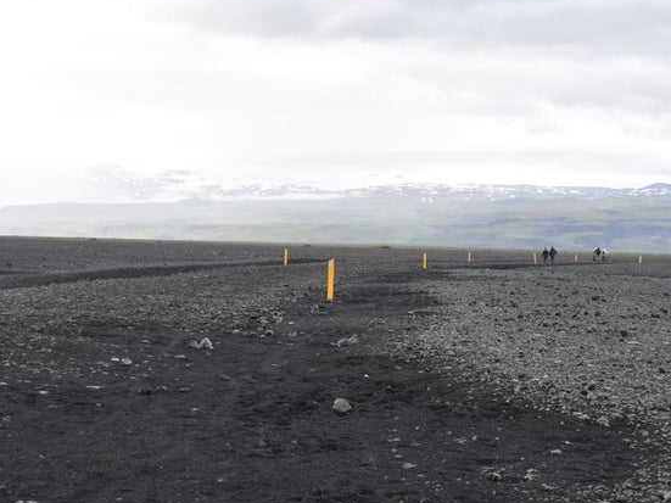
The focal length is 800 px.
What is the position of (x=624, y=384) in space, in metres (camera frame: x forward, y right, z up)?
(14.40, 5.30, -2.44)

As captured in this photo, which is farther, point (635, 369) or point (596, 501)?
point (635, 369)

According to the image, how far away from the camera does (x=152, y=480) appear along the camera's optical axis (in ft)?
31.6

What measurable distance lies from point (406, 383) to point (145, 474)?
6613 millimetres

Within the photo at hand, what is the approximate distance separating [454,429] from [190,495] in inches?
178

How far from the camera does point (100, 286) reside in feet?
103

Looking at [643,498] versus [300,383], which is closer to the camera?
[643,498]

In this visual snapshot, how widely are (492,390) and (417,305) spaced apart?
1556 centimetres

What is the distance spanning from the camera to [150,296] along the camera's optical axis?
92.2 feet

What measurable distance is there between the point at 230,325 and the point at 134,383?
7723 mm

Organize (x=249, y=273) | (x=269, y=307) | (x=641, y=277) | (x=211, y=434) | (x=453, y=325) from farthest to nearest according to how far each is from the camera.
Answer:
1. (x=641, y=277)
2. (x=249, y=273)
3. (x=269, y=307)
4. (x=453, y=325)
5. (x=211, y=434)

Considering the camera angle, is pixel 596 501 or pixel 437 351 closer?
pixel 596 501

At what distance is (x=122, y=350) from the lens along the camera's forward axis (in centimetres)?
1746

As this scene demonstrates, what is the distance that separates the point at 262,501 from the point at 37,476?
2.71m

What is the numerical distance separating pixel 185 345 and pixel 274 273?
95.6ft

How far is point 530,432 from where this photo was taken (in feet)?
38.6

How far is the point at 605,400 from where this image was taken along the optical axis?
1328cm

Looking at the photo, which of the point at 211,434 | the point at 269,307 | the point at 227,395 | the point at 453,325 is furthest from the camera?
the point at 269,307

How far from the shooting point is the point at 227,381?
1542cm

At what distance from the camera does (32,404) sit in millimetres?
12688

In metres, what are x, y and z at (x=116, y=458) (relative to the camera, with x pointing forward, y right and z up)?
(10.42, -2.81, -2.66)

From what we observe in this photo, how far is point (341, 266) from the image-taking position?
65.1 meters

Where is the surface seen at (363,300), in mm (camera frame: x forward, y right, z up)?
(32304, 1144, -1976)
